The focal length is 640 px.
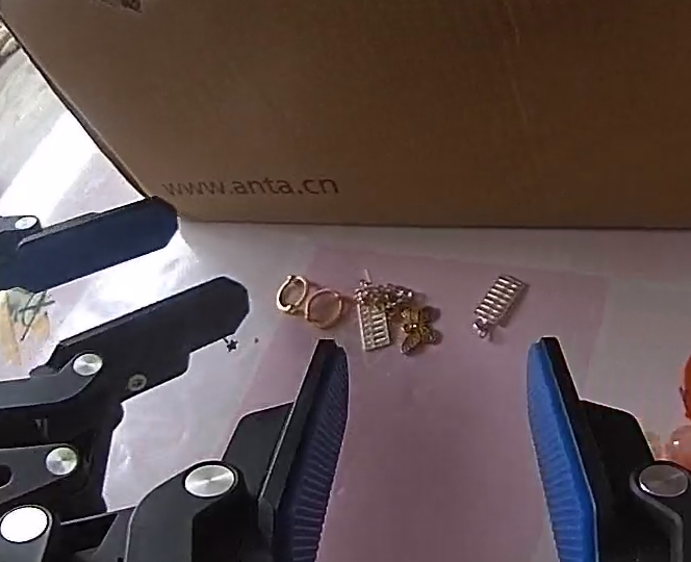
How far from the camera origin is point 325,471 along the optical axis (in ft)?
0.336

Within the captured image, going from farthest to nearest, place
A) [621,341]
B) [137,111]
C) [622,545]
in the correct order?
[137,111]
[621,341]
[622,545]

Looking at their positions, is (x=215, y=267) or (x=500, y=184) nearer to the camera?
(x=500, y=184)

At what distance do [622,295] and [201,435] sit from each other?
0.126 meters

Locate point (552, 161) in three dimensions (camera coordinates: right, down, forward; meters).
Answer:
(0.051, -0.029, 0.150)

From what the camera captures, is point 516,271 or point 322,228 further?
point 322,228

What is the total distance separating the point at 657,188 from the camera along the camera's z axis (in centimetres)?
14.5

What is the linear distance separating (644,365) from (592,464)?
0.234 ft

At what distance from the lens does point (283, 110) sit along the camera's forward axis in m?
0.167

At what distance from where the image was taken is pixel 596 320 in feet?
0.505

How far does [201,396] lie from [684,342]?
0.139 meters

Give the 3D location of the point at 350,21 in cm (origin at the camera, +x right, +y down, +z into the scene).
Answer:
(0.0, -5.6, 13.1)

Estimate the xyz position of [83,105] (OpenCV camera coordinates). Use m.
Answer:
(-0.091, -0.056, 0.198)

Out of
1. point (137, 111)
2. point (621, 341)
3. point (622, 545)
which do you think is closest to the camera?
point (622, 545)

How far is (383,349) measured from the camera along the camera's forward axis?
0.176 metres

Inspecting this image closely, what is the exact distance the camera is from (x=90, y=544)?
80 millimetres

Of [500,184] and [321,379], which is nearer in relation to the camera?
[321,379]

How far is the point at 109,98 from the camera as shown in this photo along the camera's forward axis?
18.9cm

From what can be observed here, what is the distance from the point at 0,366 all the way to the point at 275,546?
8.37 inches

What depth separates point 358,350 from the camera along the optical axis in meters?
0.180

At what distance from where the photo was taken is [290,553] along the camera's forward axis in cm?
8.0

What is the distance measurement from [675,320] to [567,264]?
0.035 metres
